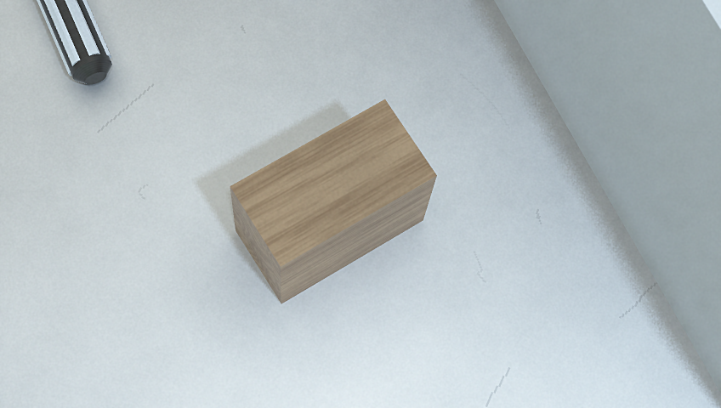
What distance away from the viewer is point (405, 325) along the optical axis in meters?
0.41

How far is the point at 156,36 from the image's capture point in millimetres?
438

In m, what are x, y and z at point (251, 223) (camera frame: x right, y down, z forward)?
(-0.031, 0.006, 0.379)

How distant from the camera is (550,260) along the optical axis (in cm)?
42.0

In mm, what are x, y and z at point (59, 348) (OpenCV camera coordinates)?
(-91, 44, 403)

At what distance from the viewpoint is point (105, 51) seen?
425mm

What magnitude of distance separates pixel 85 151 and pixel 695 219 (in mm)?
190

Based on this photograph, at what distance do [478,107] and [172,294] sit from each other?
117mm

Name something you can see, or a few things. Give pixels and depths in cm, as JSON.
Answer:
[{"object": "block", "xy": [332, 200], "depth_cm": 37.9}]

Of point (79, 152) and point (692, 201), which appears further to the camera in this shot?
point (79, 152)

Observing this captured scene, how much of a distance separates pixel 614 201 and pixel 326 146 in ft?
0.33

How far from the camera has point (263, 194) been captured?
37.8cm

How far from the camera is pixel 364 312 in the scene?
1.350 ft

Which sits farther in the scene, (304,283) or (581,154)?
(581,154)

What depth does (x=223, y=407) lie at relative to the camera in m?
0.40

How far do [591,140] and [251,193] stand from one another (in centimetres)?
11.4

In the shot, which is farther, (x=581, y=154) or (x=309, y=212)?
(x=581, y=154)

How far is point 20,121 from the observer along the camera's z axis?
1.398 ft
